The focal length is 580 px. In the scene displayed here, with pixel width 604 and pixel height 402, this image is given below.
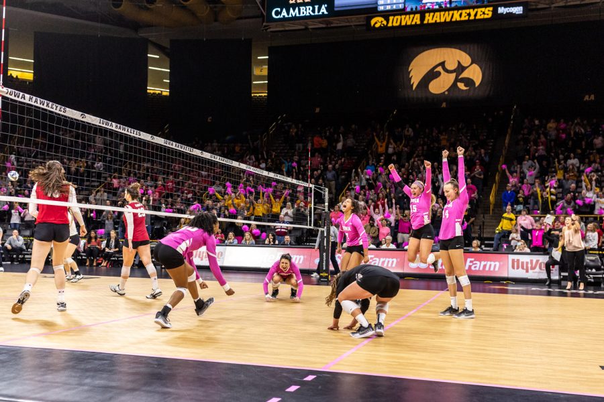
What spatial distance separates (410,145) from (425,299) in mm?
15856

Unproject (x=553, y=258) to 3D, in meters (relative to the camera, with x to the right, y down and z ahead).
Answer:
(6.74, 1.54, 15.45)

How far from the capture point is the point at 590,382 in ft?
14.9

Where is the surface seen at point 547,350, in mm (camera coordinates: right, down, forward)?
(2530, 1543, 5926)

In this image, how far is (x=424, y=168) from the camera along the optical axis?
22.8 metres

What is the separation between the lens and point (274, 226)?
21.0 meters

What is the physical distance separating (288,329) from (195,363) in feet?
7.09

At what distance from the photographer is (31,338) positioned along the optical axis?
5902 mm

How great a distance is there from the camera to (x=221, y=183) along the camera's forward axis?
2100 centimetres

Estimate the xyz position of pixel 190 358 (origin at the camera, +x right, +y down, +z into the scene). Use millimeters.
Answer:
(-984, 1401, 5105)

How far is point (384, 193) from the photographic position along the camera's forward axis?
2089 cm

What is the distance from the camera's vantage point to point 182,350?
18.0 feet

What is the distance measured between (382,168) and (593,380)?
61.8 ft

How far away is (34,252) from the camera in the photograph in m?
7.59

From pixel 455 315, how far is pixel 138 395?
5.62 m

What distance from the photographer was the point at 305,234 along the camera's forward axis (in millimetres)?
20469

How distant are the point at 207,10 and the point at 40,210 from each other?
20378mm

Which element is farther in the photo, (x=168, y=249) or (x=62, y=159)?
(x=62, y=159)

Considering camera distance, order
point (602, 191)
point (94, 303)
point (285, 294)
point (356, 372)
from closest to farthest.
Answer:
1. point (356, 372)
2. point (94, 303)
3. point (285, 294)
4. point (602, 191)

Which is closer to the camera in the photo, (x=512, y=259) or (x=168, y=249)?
(x=168, y=249)

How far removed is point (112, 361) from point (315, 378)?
1.78 meters

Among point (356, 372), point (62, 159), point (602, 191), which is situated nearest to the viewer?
point (356, 372)
